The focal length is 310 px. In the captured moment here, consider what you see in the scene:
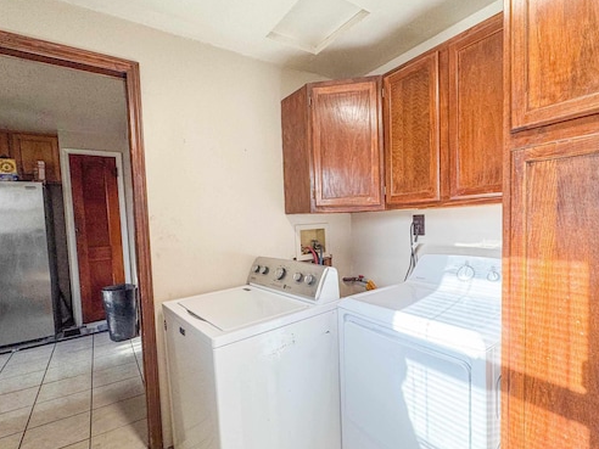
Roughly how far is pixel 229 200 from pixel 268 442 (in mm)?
1287

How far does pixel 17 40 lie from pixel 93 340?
313cm

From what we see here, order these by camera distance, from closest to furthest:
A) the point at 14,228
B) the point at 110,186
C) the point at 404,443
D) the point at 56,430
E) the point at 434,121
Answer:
the point at 404,443 → the point at 434,121 → the point at 56,430 → the point at 14,228 → the point at 110,186

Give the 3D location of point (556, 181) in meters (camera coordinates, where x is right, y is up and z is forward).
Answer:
(0.66, 0.11, 0.77)

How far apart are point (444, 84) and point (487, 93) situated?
21cm

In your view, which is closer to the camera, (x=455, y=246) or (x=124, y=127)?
(x=455, y=246)

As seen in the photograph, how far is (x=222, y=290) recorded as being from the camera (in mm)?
1869

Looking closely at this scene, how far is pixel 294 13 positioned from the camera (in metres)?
1.64

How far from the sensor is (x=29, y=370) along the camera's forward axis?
9.03 ft

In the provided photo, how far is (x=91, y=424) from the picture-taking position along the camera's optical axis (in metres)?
2.02

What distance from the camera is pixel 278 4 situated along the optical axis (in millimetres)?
1510

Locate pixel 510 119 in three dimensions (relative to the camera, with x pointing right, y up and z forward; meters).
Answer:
(0.61, 0.30, 0.87)

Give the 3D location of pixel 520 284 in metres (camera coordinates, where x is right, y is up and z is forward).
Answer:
(0.62, -0.17, 0.84)

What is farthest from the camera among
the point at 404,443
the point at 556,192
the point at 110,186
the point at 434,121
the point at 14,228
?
the point at 110,186

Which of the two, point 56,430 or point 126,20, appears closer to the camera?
point 126,20

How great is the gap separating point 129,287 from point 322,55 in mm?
3157

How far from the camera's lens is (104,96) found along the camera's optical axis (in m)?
2.76

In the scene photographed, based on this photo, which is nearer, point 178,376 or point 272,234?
point 178,376

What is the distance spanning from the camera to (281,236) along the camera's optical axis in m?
2.14

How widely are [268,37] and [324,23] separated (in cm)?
32

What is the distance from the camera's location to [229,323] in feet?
4.16

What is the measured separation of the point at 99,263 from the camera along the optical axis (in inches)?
154

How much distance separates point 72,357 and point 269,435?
2.78m
